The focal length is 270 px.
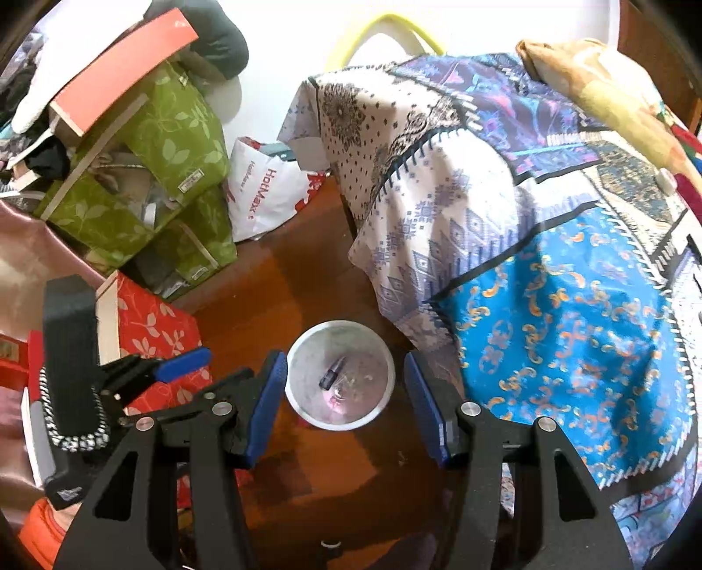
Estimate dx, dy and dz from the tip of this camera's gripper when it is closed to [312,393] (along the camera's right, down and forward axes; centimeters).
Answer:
(-6.2, 17.4, 39.2)

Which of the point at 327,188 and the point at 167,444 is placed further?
the point at 327,188

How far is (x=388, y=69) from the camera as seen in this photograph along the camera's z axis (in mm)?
273

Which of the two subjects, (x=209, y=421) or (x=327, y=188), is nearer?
(x=209, y=421)

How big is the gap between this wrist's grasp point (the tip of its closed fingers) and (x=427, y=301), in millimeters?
137

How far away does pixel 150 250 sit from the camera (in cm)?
62.3

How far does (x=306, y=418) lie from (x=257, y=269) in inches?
19.85

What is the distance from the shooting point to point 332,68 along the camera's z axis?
69.8cm

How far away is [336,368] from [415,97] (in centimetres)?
52.0

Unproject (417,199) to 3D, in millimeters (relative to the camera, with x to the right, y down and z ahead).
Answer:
(62, -76, 210)

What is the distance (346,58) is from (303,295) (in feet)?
2.720

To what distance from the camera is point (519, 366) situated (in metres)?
0.169

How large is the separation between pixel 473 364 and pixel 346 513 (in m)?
0.521

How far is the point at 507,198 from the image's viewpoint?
16.9 centimetres

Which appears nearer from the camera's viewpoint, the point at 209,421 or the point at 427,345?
the point at 209,421

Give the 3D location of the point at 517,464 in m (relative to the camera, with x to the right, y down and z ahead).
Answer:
(0.057, 0.057, 0.061)

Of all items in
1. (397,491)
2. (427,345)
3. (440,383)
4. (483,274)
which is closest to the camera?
(440,383)

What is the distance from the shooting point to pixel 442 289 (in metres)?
0.218

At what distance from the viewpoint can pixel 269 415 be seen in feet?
0.284

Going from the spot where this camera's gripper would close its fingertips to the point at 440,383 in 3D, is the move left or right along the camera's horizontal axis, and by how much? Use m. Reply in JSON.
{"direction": "right", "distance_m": 0.035}

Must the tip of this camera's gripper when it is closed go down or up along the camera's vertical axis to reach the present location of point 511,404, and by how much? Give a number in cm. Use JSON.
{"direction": "down", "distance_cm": 5.6}

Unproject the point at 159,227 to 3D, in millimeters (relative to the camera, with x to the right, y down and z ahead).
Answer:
(-415, -143, 500)

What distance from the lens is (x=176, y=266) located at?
0.705 meters

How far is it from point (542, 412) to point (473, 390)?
2.63 inches

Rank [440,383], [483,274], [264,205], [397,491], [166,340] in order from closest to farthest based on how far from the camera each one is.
[440,383], [483,274], [397,491], [166,340], [264,205]

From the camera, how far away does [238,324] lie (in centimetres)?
70.9

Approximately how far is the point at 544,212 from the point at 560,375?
125 mm
